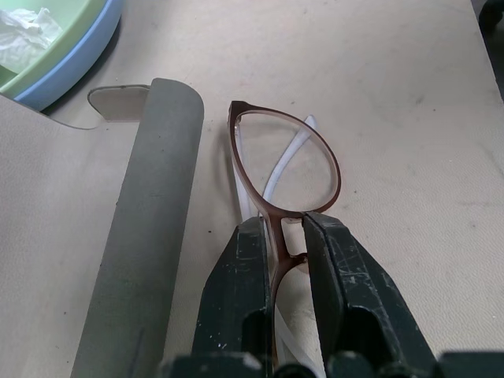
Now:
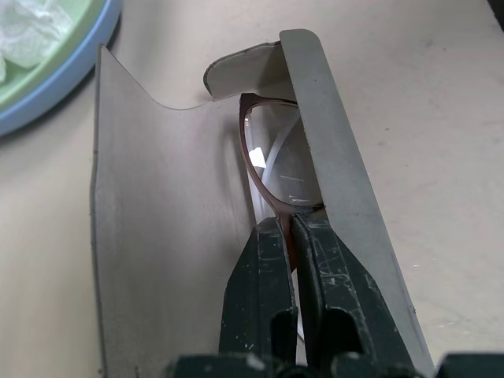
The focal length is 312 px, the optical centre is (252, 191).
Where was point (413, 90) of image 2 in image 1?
[392, 151]
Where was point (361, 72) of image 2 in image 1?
[338, 124]
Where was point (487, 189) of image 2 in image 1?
[454, 280]
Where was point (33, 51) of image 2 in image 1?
[21, 59]
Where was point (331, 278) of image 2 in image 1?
on the gripper
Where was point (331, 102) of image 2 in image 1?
moved
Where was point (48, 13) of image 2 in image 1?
[38, 25]
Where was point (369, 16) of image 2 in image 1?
[360, 63]
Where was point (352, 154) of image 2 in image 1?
moved
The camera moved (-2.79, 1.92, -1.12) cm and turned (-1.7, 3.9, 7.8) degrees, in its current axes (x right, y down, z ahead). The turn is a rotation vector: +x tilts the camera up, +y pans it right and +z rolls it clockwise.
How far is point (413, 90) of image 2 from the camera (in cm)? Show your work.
Match in image 1: (392, 151)
Lens distortion: small
Without the rotation = (392, 151) rotated by (1.7, -3.9, -7.8) degrees = (361, 126)
Disparity in x = 361 - 413 = -52 px
Pixels from centre = 361 - 252 = 109 px
Depth = (focal length × move right - pixels from centre × move ahead) / disparity = (312 × (-2.79) - 109 × (-1.12)) / (-52) = (-870.48 - (-122.08)) / (-52) = -748.4 / (-52) = 14.4 cm
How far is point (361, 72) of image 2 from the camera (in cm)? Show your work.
Match in image 1: (338, 124)
Lens distortion: small
Without the rotation = (338, 124) rotated by (1.7, -3.9, -7.8) degrees = (306, 106)
Disparity in x = 306 - 361 = -55 px
Pixels from centre = 306 - 252 = 54 px
Depth = (focal length × move right - pixels from centre × move ahead) / disparity = (312 × (-2.79) - 54 × (-1.12)) / (-55) = (-870.48 - (-60.48)) / (-55) = -810 / (-55) = 14.7 cm
